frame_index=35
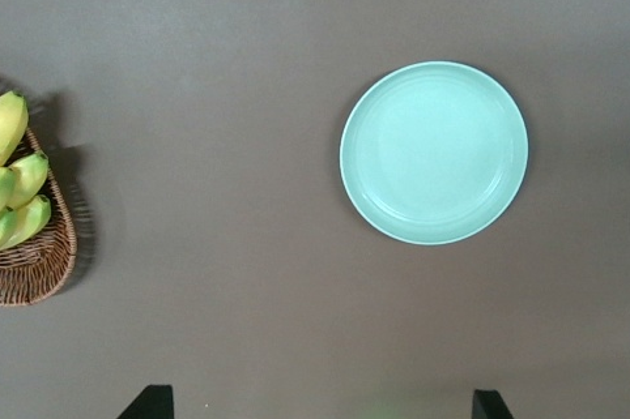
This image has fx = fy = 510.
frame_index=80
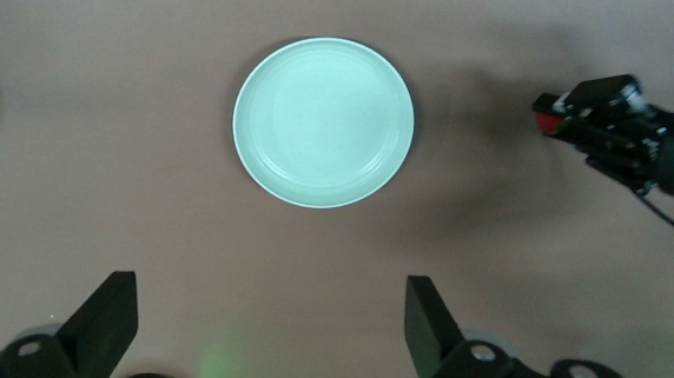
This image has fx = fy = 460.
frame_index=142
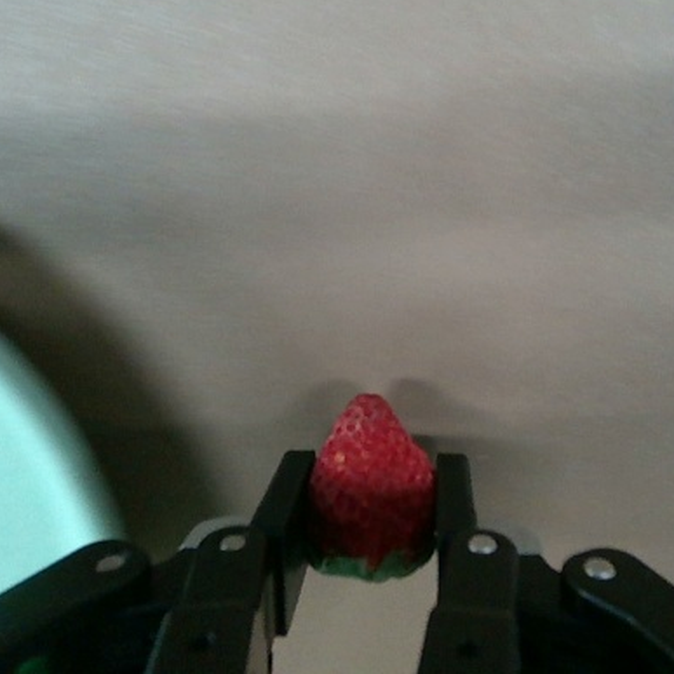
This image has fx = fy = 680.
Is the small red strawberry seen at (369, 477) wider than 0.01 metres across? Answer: yep
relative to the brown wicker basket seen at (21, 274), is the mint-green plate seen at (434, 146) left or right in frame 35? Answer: right
